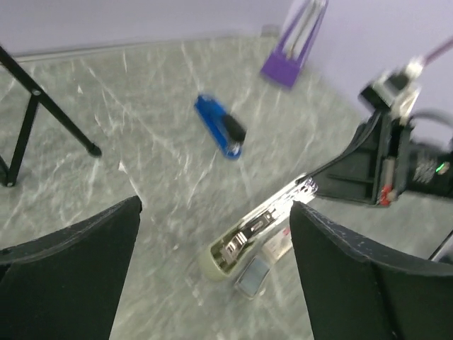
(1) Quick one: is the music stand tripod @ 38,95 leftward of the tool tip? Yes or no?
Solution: Yes
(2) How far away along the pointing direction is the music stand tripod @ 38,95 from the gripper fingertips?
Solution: 18.0 cm.
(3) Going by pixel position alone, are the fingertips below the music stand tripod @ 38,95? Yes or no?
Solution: Yes.
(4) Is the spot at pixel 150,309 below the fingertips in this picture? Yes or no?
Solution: Yes.
